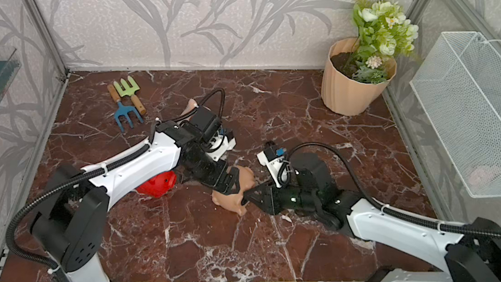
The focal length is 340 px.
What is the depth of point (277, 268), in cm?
80.7
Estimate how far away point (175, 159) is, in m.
0.61
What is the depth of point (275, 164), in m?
0.78
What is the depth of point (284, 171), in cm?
76.1
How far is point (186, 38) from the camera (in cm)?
117.5
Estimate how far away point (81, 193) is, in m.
0.50
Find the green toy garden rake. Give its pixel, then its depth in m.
(131, 90), 1.159 m
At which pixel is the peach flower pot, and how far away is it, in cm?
(342, 93), 100.4 cm
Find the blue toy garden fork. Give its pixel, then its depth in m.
(121, 110), 1.100 m
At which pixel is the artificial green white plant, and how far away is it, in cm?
(385, 33), 88.9 cm
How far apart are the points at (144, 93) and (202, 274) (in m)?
0.60
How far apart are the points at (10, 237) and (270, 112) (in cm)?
82.7
